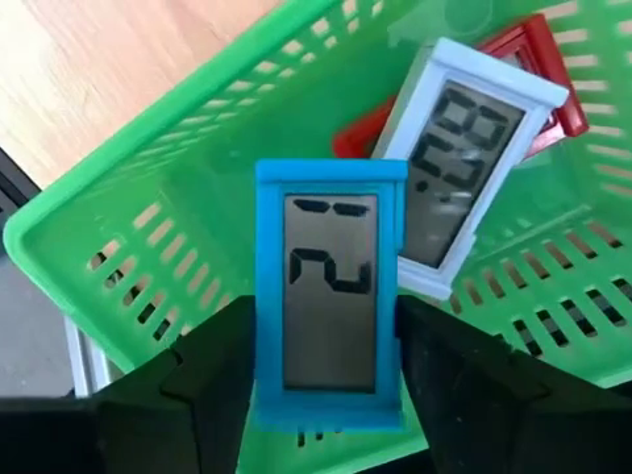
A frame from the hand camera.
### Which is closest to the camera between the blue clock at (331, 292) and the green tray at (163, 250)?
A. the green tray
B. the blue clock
B. the blue clock

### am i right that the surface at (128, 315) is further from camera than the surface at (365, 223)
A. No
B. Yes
B. Yes

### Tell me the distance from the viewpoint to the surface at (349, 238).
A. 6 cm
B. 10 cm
B. 10 cm

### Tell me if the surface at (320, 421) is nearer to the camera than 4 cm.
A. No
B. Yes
A. No

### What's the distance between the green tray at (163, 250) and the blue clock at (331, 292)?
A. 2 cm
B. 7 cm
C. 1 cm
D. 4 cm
B. 7 cm

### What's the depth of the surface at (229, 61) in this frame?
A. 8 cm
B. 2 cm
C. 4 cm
A. 8 cm

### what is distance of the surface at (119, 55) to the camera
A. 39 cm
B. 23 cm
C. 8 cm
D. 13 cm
D. 13 cm

